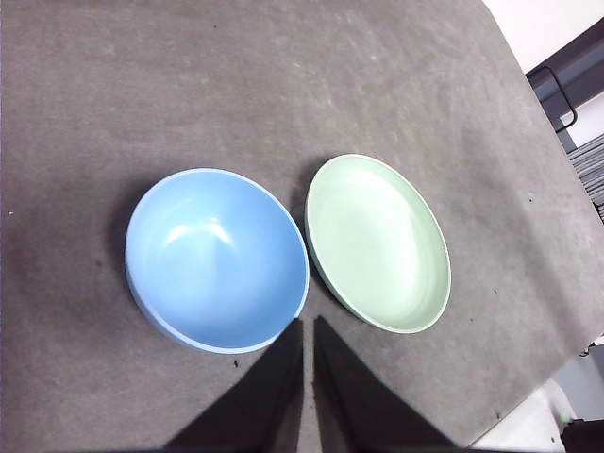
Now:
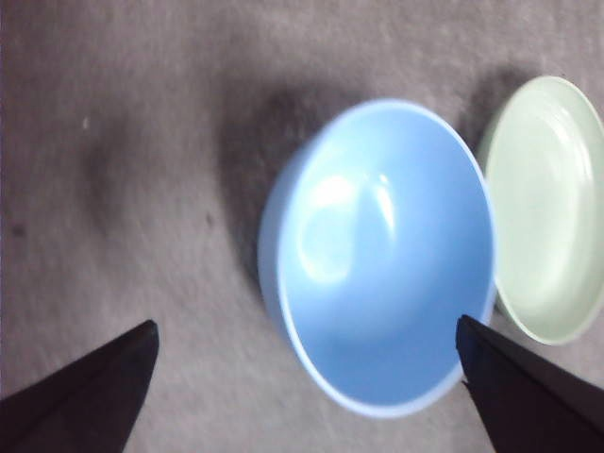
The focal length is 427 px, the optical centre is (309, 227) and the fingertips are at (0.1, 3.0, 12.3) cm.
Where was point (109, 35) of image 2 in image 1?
[25, 166]
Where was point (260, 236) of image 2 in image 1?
[125, 265]
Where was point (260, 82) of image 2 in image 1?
[130, 180]
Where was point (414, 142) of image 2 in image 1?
[235, 195]
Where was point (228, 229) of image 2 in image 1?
[114, 268]
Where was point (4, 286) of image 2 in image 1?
out of view
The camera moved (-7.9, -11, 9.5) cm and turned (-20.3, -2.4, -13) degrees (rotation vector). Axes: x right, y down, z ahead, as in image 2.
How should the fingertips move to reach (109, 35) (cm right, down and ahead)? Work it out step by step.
Same point in image 1: (25, 166)
Lens distortion: small
With the camera's turn undone = (25, 166) rotated by (20.3, 2.4, 13) degrees = (51, -71)
Parallax in y = -71 - 35 = -106 px
Pixels from centre = -71 - 227 = -298 px
Depth = (focal length * move down - pixels from centre * move ahead) / parallax = (427 * (-11) - (-298) * 9.5) / (-106) = (-4697 - (-2831)) / (-106) = -1866 / (-106) = 17.6 cm
Right of the camera = (x - centre x) * depth / focal length = (109 - 309) * 17.6 / 427 = -8.2 cm
Down from the camera = (y - centre y) * depth / focal length = (35 - 227) * 17.6 / 427 = -7.9 cm
From the fingertips = (right, down, depth) - fingertips = (-8.2, -7.9, 17.6) - (0.1, 3.0, 12.3) = (-8.3, -10.9, 5.3) cm
Would the fingertips close on that exact spot? no
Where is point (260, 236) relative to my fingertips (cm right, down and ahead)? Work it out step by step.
Same point in image 1: (125, 265)
Lens distortion: small
With the camera's turn undone = (125, 265) rotated by (20.3, 2.4, 13) degrees = (151, 70)
Parallax in y = 70 - 236 = -166 px
Pixels from centre = 70 - 227 = -157 px
Depth = (focal length * move down - pixels from centre * move ahead) / parallax = (427 * (-11) - (-157) * 9.5) / (-166) = (-4697 - (-1491.5)) / (-166) = -3205.5 / (-166) = 19.3 cm
Right of the camera = (x - centre x) * depth / focal length = (260 - 309) * 19.3 / 427 = -2.2 cm
Down from the camera = (y - centre y) * depth / focal length = (236 - 227) * 19.3 / 427 = 0.4 cm
From the fingertips = (right, down, depth) - fingertips = (-2.2, 0.4, 19.3) - (0.1, 3.0, 12.3) = (-2.3, -2.6, 7.0) cm
Would the fingertips close on that exact spot? no
